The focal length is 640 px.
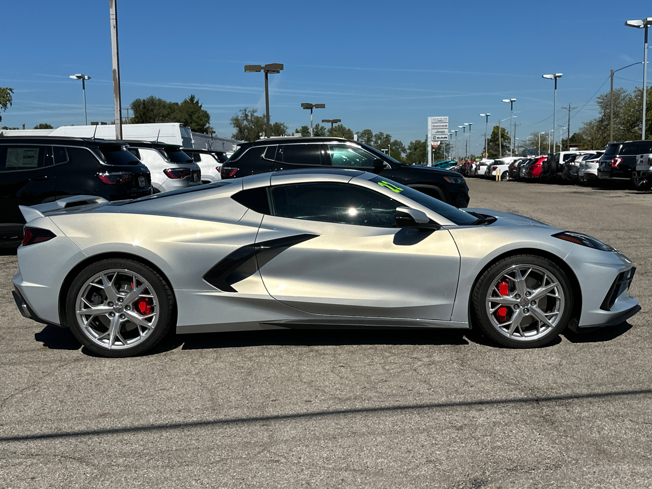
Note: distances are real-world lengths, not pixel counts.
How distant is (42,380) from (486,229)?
3.32m

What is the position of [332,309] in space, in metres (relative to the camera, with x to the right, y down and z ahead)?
(0.05, 0.47, 4.67)

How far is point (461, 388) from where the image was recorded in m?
4.01

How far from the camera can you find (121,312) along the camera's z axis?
4.75 metres

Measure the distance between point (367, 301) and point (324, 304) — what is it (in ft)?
1.04

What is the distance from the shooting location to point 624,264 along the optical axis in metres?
4.85

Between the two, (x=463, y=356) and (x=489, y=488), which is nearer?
(x=489, y=488)

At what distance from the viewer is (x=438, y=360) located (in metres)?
4.59

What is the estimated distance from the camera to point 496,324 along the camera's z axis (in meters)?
4.73

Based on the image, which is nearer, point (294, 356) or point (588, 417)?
point (588, 417)

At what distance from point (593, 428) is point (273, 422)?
1.70 m

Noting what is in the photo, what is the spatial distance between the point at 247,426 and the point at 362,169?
8.13 m

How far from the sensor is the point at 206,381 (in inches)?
168

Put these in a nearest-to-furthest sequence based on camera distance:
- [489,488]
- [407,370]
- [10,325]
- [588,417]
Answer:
1. [489,488]
2. [588,417]
3. [407,370]
4. [10,325]

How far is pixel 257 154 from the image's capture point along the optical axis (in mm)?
12094

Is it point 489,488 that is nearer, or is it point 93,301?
point 489,488

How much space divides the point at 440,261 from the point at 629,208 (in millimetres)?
13915

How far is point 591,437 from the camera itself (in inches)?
129

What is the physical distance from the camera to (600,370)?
4.29 meters

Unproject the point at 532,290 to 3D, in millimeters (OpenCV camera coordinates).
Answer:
(1520, 341, 4746)

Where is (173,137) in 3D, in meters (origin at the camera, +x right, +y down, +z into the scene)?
(-6.69, -4.69, 28.27)

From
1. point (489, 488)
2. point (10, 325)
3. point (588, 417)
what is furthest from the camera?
point (10, 325)

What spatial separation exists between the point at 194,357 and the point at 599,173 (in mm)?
23935
